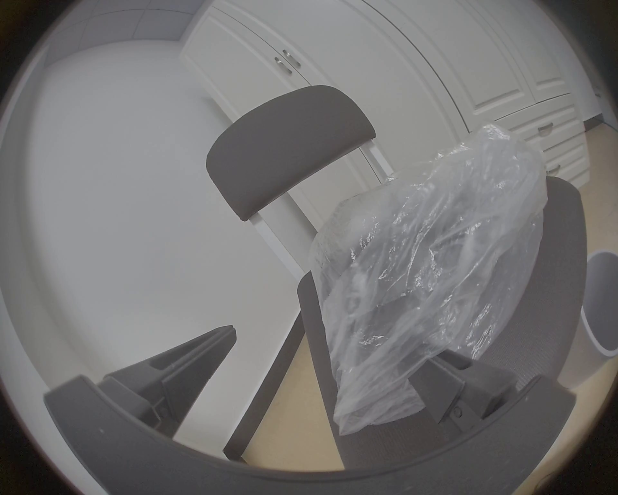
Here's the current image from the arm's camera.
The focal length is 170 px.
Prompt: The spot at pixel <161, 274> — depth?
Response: About 18.2 inches

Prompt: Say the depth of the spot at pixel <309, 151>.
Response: About 12.6 inches

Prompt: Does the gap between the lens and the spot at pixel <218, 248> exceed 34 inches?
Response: No

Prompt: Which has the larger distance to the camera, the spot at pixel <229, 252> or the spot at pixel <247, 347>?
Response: The spot at pixel <229, 252>

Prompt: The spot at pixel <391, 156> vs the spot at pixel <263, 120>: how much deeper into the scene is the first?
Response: About 9.4 inches

